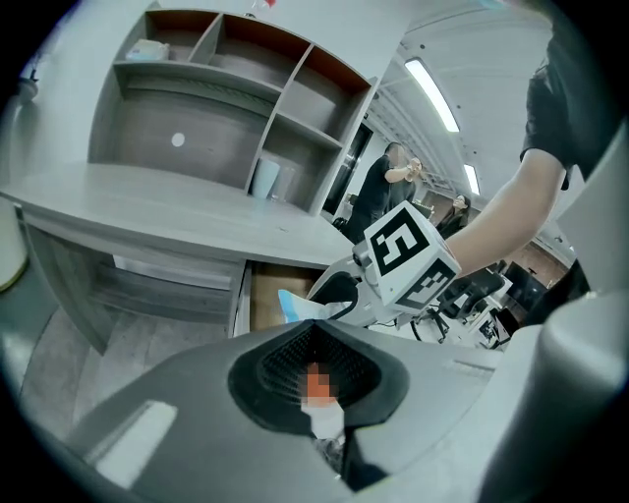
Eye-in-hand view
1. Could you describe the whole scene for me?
A grey desk with open shelves above it stands against a pale wall, and a drawer under the desktop is open. A gripper with black-and-white square markers is holding something blue and white near the drawer, and a person's bare forearm is behind it. Other people and office furniture are in the background under bright ceiling lights.
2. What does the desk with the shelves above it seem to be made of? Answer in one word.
Wood
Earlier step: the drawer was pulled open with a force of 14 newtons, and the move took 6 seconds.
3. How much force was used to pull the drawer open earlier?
The drawer was pulled open with a force of 14 newtons.
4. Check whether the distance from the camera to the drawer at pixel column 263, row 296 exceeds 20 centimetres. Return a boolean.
True
